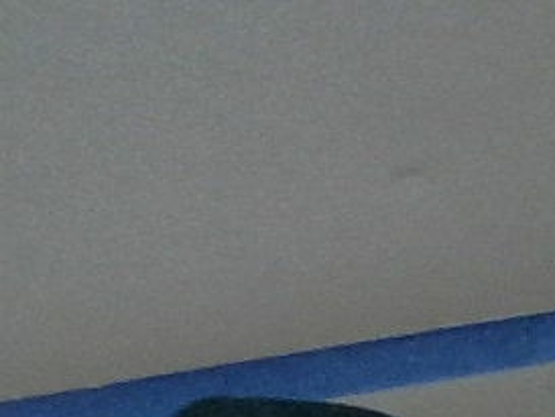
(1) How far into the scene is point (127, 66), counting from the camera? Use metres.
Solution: The depth is 0.182 metres.
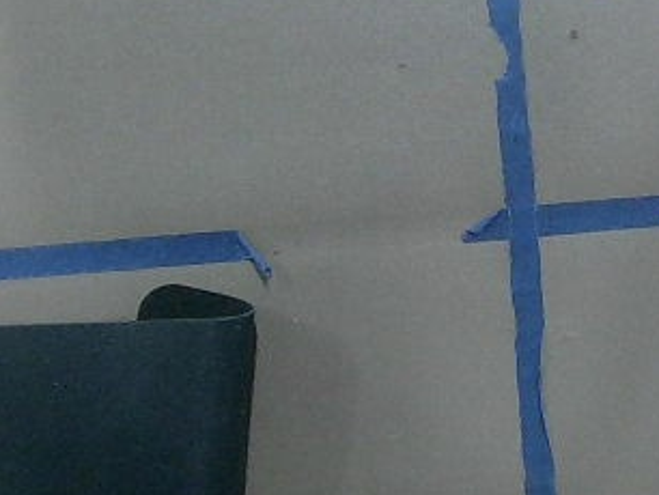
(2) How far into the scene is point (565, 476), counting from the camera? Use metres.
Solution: The depth is 0.308 metres.
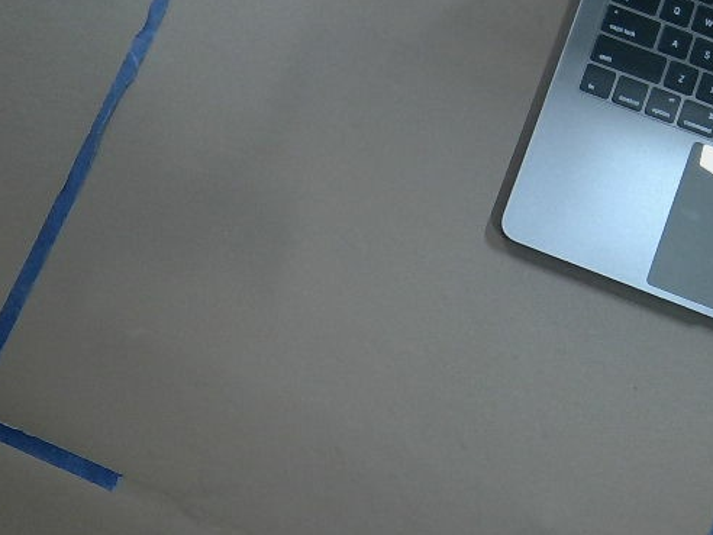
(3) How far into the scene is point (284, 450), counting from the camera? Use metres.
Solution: The depth is 0.355 metres.
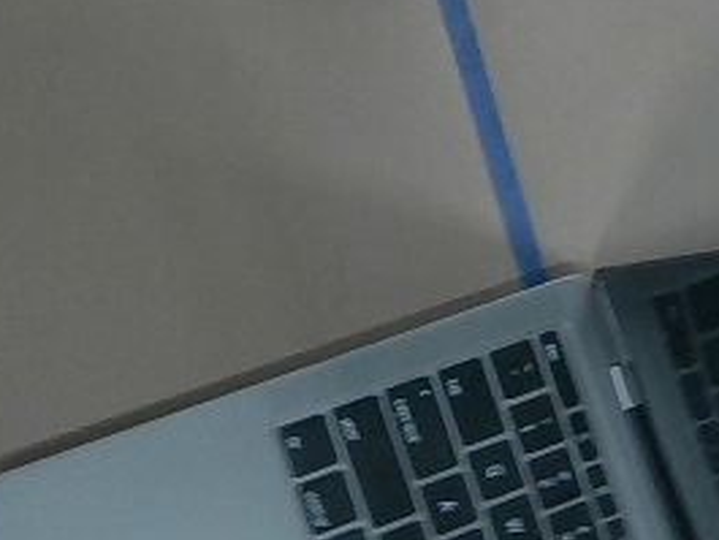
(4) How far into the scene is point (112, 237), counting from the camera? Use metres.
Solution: The depth is 0.410 metres.
